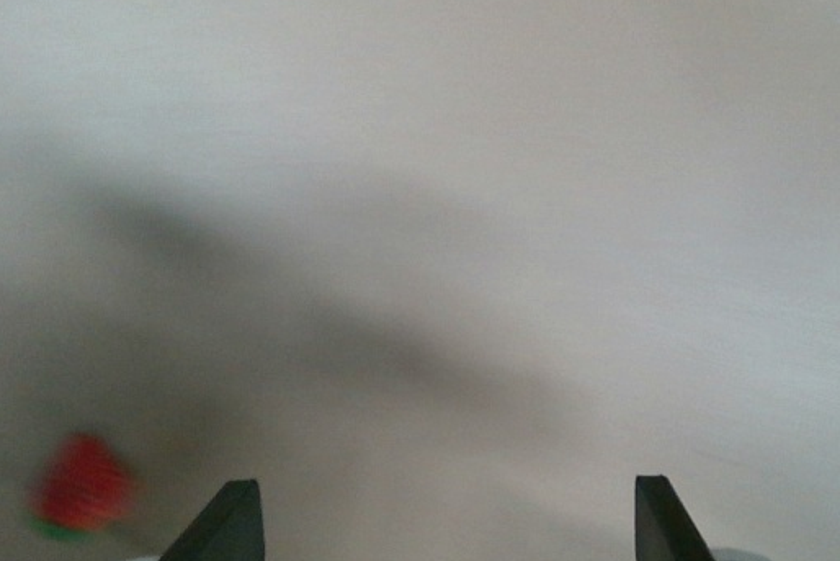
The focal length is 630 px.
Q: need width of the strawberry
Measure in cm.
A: 4.5 centimeters
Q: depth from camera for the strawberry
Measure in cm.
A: 25.7 centimeters
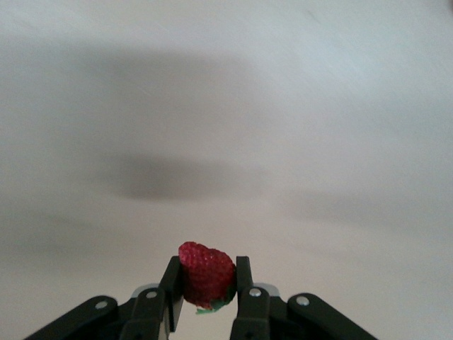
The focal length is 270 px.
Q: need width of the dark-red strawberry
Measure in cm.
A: 2.8 centimeters
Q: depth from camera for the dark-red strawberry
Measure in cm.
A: 13.8 centimeters
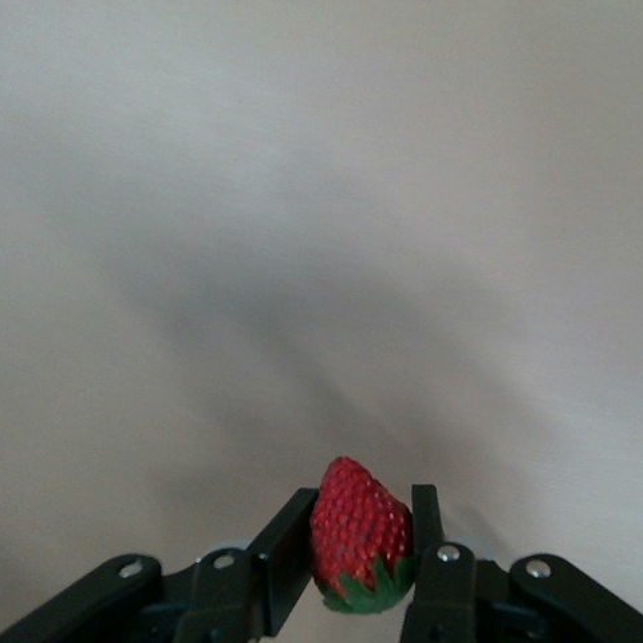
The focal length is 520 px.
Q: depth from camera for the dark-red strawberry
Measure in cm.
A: 12.8 centimeters
